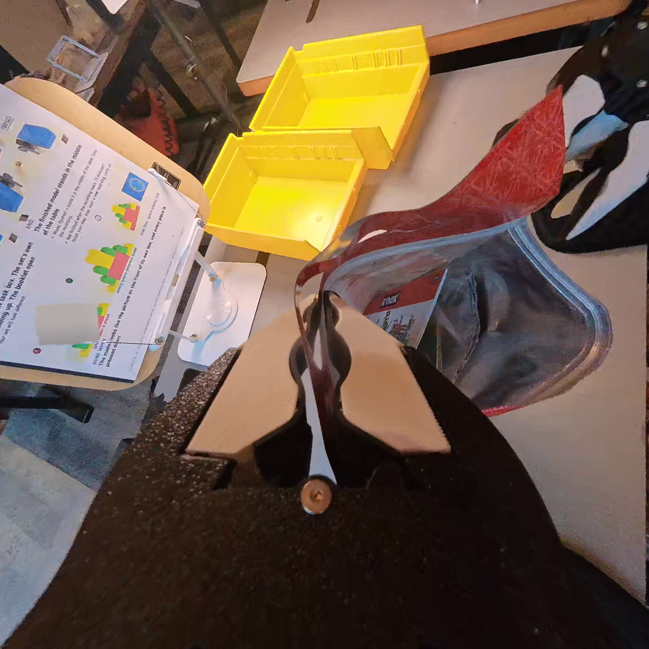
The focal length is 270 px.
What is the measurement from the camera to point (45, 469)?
5.132ft

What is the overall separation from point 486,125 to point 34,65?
1930mm

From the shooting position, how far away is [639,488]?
29.9 centimetres

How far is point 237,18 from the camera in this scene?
7.513 ft

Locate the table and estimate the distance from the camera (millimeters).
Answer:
[579,456], 323 millimeters

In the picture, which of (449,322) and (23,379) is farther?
(23,379)

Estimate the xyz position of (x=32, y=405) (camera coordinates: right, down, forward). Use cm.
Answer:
(-162.5, 45.3, 151.6)

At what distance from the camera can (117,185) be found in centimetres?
35.9

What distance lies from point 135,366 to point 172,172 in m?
0.29

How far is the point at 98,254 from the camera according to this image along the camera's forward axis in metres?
0.35

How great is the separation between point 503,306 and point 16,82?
1.727ft

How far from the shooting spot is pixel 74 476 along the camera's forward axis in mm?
1477

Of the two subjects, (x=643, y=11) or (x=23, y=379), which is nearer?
(x=643, y=11)

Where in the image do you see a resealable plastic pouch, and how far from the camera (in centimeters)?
(499, 316), 13.6 centimeters

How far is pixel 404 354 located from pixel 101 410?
202.3 cm

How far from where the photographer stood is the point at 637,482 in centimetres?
30.1

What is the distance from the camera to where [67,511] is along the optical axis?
1.42 metres

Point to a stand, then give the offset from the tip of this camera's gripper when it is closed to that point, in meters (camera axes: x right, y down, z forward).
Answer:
[88, 263], offset (-0.294, -0.061, 0.186)

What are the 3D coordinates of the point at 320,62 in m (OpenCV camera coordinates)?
(-0.008, -0.556, 0.577)

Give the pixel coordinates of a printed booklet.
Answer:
[404,312]

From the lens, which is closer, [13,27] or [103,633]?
[103,633]
